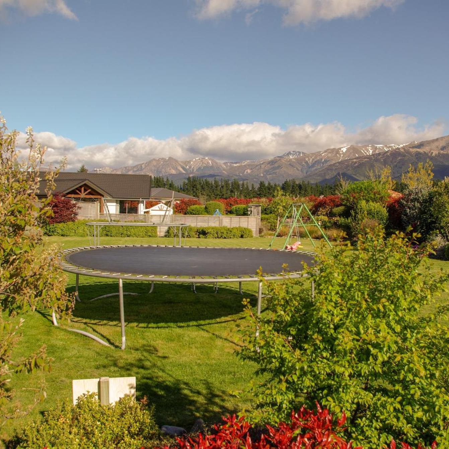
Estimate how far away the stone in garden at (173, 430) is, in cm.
251.8
